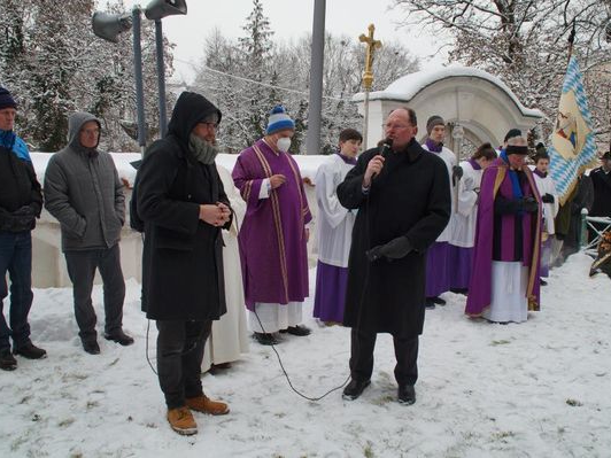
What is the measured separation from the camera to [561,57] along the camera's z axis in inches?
647

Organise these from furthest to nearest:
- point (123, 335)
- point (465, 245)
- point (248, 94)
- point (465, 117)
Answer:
1. point (248, 94)
2. point (465, 117)
3. point (465, 245)
4. point (123, 335)

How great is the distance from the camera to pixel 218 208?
3042 mm

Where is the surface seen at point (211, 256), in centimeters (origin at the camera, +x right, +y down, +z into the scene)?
(-55, 16, 317)

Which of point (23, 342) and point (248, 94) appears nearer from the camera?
point (23, 342)

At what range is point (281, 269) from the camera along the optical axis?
16.0 ft

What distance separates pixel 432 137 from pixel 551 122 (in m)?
12.1

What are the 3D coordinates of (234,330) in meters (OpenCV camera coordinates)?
(-0.54, 0.77, 4.14)

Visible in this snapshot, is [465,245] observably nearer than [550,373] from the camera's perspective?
No

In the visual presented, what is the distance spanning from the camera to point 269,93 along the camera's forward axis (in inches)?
949

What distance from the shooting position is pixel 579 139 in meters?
8.95

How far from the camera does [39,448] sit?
3.04 metres

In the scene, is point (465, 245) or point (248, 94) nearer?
point (465, 245)

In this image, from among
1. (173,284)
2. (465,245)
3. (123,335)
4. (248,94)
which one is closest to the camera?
(173,284)

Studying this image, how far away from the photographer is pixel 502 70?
1683cm

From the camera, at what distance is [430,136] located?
20.0 ft

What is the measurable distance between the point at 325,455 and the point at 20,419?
74.7 inches

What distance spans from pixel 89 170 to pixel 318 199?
2.10 meters

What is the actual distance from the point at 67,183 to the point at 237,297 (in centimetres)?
161

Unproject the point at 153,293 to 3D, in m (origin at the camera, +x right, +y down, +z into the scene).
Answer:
(-0.85, 0.36, 3.03)

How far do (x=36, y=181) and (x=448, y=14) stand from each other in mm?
17321

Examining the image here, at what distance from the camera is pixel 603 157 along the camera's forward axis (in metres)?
10.1

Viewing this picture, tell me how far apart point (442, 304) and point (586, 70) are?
13.0 m
